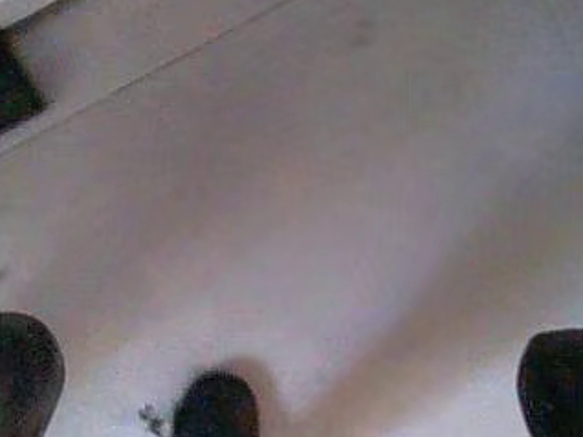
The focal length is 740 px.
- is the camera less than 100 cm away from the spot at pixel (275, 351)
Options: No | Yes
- Yes
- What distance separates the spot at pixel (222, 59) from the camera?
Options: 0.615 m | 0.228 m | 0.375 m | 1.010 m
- 0.615 m
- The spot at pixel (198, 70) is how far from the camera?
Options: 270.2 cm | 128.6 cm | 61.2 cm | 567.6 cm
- 61.2 cm
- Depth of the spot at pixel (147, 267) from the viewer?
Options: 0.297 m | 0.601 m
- 0.601 m
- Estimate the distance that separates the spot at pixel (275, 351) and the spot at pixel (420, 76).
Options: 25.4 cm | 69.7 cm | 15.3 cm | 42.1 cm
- 25.4 cm
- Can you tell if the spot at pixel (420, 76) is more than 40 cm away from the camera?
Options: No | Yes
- Yes
